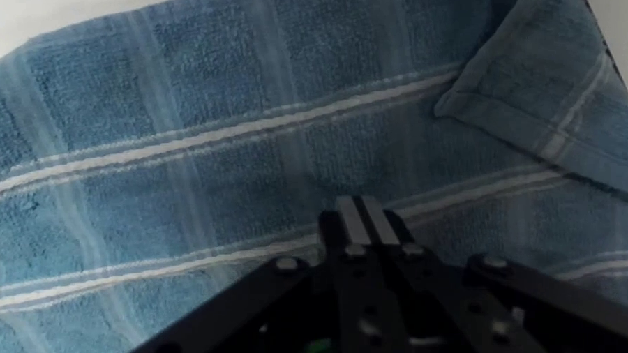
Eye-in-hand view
Operator: Need depth of pixel 259,20 from the camera. (in m) Just the number.
Robot: 0.190
Operator: How far away does pixel 573,272 sit from the point where this was shot (m)? Just the number.
Robot: 0.257
Operator: Range to pixel 309,194 (m)? Just the number.
Robot: 0.219
Operator: Guess how far pixel 347,80 is from the lens. (in m) Just the number.
Robot: 0.204
